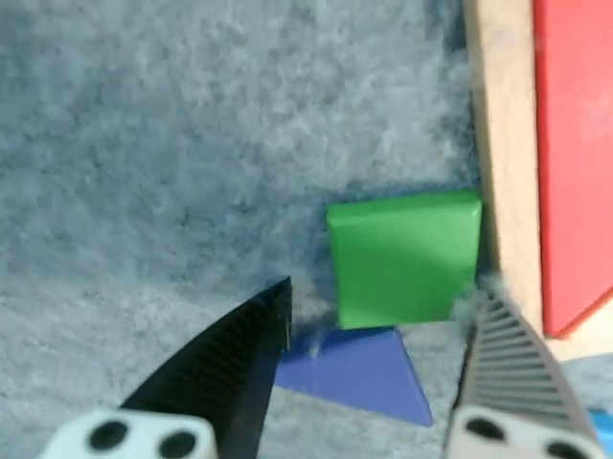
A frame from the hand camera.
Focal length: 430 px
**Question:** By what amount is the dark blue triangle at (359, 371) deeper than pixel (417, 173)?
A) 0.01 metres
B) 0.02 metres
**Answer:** B)

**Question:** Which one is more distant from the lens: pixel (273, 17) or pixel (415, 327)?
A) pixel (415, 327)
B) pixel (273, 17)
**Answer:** A)

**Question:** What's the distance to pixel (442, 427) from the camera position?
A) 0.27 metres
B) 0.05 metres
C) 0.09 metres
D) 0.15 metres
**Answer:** D)

